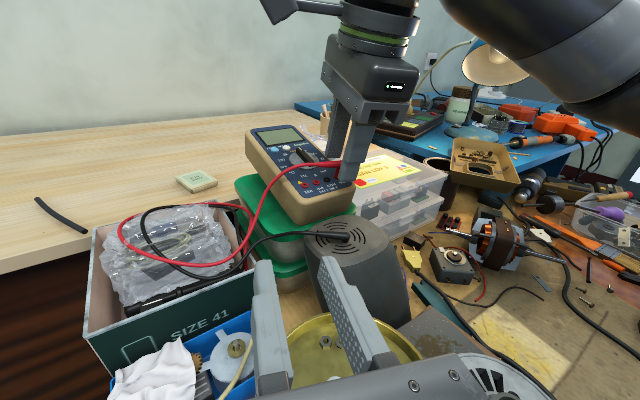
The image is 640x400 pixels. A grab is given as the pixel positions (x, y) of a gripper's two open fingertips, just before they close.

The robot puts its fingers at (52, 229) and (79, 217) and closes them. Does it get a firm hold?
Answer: Yes

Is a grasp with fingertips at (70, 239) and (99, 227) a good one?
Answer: No

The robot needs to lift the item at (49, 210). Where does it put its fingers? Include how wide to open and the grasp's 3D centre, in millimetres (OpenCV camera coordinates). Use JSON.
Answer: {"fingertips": [[43, 221], [68, 212]], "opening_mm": 29, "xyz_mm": [-387, 25, 384]}

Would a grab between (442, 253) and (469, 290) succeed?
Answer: Yes

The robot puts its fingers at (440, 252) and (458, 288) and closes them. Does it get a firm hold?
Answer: Yes

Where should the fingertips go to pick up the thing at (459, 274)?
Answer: [[422, 257], [478, 279]]

